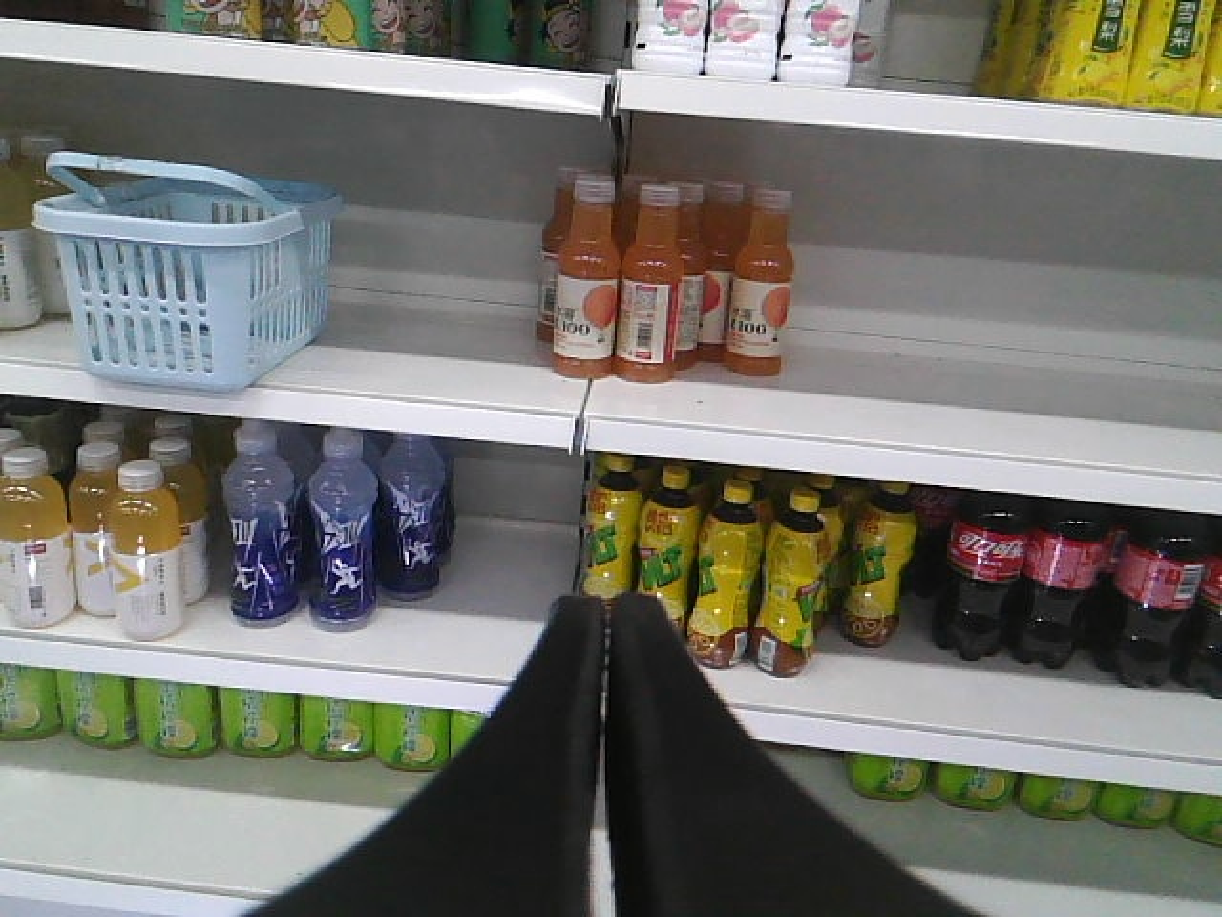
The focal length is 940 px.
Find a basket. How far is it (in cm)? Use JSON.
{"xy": [193, 266], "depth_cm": 79.7}
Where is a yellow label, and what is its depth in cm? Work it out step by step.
Location: (669, 530)
Edges: (640, 559), (690, 566)
Apparent span = sqrt((690 - 640)^2 + (566 - 559)^2) = 50 px
Real span: about 5.4 cm
Distance = focal length * real span / apparent span = 940 * 5.4 / 50 = 101.5 cm
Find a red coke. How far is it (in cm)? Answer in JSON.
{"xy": [986, 549], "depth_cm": 103.6}
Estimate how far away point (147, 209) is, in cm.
95.3
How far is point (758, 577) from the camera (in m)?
1.024
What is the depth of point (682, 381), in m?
0.996
